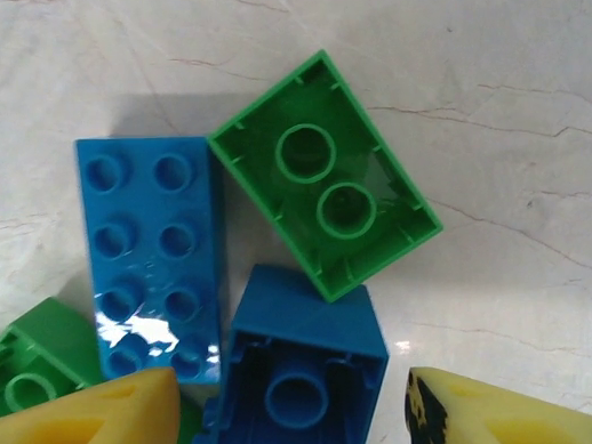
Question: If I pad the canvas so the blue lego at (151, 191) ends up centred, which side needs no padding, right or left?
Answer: Right

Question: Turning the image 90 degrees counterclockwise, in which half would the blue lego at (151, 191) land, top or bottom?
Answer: Bottom

